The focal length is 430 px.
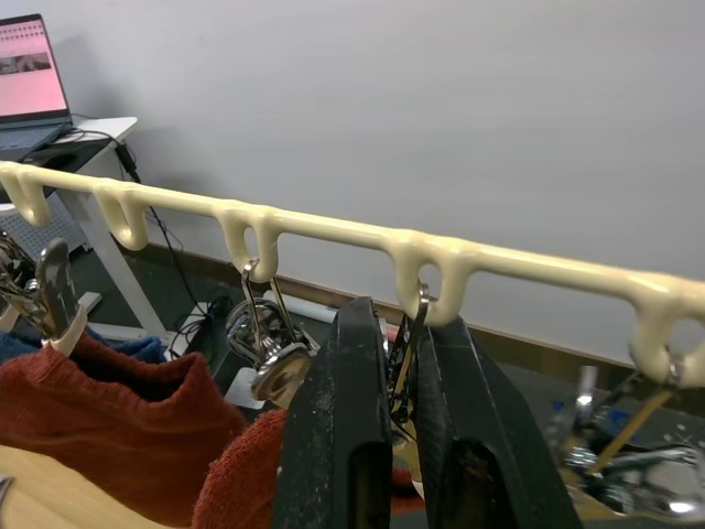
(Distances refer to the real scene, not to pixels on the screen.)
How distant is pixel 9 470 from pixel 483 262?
1.417ft

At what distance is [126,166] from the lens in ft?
3.046

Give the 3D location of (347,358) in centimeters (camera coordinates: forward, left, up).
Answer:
(7.1, 0.1, -1.6)

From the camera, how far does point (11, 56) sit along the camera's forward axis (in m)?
0.957

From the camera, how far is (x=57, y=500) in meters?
0.317

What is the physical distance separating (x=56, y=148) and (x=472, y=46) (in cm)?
85.9

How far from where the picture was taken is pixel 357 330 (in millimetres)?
77

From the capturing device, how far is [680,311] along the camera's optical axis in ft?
0.221

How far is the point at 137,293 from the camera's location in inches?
42.14

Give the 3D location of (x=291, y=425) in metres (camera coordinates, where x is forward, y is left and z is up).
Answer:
(0.063, 0.009, -0.024)

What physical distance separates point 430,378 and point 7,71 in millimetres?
1289

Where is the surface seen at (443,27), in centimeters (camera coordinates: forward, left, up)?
(70.6, -14.7, 38.9)

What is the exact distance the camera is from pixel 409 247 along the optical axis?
77mm

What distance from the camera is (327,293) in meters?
1.233

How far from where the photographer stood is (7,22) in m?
0.936
